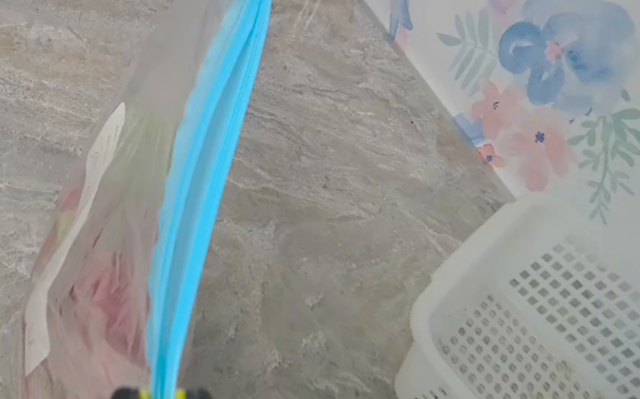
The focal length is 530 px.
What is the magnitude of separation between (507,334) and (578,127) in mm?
253

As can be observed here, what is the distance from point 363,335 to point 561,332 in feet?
0.688

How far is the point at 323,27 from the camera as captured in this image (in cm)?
82.8

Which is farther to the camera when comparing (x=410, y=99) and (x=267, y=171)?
(x=410, y=99)

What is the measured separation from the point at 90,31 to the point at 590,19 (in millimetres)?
587

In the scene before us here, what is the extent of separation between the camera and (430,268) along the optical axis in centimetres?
64.2

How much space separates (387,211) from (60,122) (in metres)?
0.381

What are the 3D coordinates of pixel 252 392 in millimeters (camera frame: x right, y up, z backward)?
(-61, -148, -465)

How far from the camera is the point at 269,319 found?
20.04 inches

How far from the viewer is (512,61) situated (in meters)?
0.767

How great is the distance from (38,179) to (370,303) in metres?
0.347

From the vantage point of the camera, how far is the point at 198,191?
0.361 feet

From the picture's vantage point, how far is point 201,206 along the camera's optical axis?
108 mm

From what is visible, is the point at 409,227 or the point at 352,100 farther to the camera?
the point at 352,100

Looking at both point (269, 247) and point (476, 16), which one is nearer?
point (269, 247)

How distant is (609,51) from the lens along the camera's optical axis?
2.245ft

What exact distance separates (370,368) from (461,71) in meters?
0.453

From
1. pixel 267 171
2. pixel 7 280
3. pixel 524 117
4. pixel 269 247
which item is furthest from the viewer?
pixel 524 117

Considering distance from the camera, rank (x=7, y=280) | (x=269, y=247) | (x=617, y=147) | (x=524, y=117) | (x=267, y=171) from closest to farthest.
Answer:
(x=7, y=280) → (x=269, y=247) → (x=267, y=171) → (x=617, y=147) → (x=524, y=117)

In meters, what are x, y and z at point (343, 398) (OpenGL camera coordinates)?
(0.012, -0.157, -0.505)

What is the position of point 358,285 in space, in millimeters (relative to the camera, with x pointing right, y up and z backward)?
(30, -78, -580)

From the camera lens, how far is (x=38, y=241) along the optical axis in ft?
1.420

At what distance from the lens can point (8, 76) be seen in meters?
0.505
